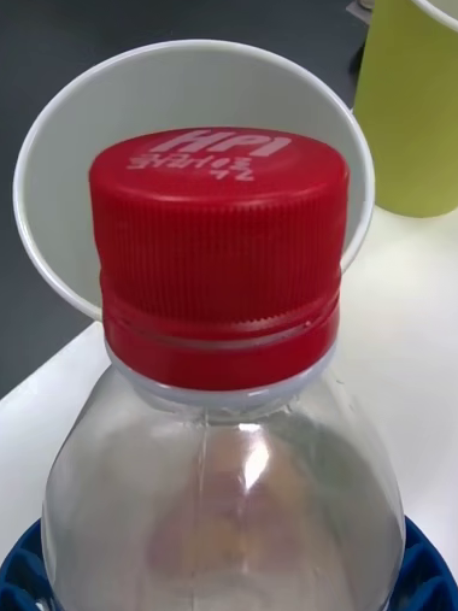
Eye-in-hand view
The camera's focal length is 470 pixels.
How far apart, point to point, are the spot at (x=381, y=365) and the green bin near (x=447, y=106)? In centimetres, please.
23.5 cm.
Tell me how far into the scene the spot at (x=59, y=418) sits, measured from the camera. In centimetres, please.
44.5 cm.
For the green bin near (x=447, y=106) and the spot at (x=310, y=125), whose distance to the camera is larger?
The green bin near (x=447, y=106).
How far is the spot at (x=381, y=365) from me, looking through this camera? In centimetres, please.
46.9 cm.
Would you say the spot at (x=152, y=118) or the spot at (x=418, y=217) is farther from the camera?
The spot at (x=418, y=217).
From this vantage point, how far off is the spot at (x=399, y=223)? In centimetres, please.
54.1 cm.
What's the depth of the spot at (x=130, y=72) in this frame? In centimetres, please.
32.3 cm.
